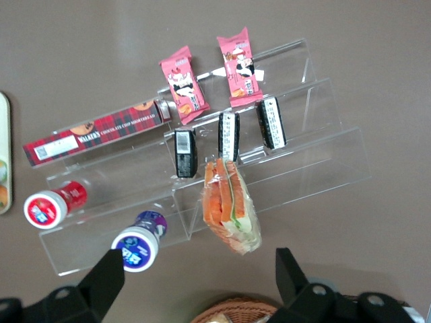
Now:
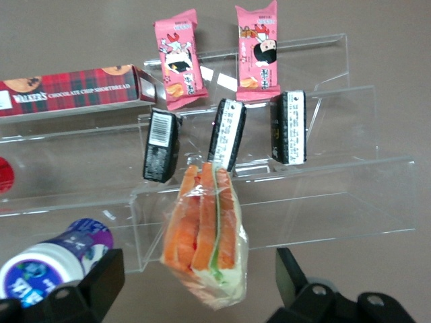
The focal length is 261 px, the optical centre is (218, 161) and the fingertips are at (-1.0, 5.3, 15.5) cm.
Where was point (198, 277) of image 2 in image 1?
[226, 228]
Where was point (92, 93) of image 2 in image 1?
[130, 125]
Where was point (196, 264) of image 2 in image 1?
[223, 219]
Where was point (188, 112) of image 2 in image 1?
[198, 124]
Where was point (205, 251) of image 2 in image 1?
[227, 211]
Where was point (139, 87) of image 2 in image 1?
[161, 115]
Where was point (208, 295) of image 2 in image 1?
[235, 241]
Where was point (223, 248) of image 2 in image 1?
[237, 207]
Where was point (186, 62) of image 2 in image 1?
[189, 88]
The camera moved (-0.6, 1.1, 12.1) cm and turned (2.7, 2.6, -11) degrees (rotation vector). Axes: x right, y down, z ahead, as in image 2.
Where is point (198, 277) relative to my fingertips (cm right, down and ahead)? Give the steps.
In image 1: (226, 228)
Lens distortion: small
Corrected for the turn = (226, 228) rotated by (-2.7, -2.6, 11) degrees = (200, 240)
Shift in y = 240 - 277 = -37 px
Pixels from centre = 240 - 161 = 79 px
Depth = (focal length * move down - pixels from centre * move ahead) / shift = (261 * 1.1 - 79 * 12.1) / (-37) = (287.1 - 955.9) / (-37) = -668.8 / (-37) = 18.1 cm
Right of the camera = (x - centre x) * depth / focal length = (198 - 218) * 18.1 / 261 = -1.4 cm
Down from the camera = (y - centre y) * depth / focal length = (277 - 161) * 18.1 / 261 = 8.0 cm
Offset = (right, down, depth) - fingertips = (-1.4, 8.0, 18.1) - (-1.0, 5.3, 15.5) = (-0.4, 2.7, 2.6) cm
Would closing now pinch that exact spot? no
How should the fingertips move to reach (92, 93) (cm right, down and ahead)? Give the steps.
In image 1: (130, 125)
Lens distortion: small
Corrected for the turn = (130, 125) rotated by (-2.7, -2.6, 11) degrees = (125, 120)
Shift in x = 125 - 92 = 33 px
Pixels from centre = 125 - 218 = -93 px
Depth = (focal length * move right - pixels from centre * move ahead) / shift = (261 * (-0.6) - (-93) * 12.1) / 33 = (-156.6 - (-1125.3)) / 33 = 968.7 / 33 = 29.4 cm
Right of the camera ~ -14.4 cm
Down from the camera ~ -7.9 cm
Offset = (right, down, depth) - fingertips = (-14.4, -7.9, 29.4) - (-1.0, 5.3, 15.5) = (-13.4, -13.2, 13.9) cm
Would closing now pinch that exact spot? no
